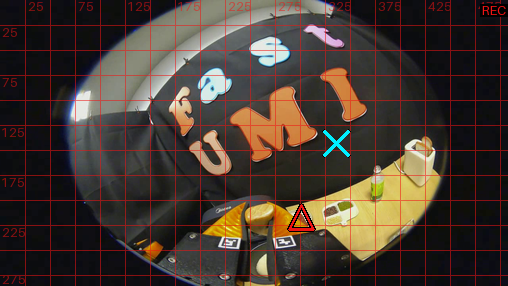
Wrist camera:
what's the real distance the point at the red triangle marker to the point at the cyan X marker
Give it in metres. approx 0.472 meters
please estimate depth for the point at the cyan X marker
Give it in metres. Looks like 0.549 meters.
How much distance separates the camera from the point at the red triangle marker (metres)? Around 0.521 meters.
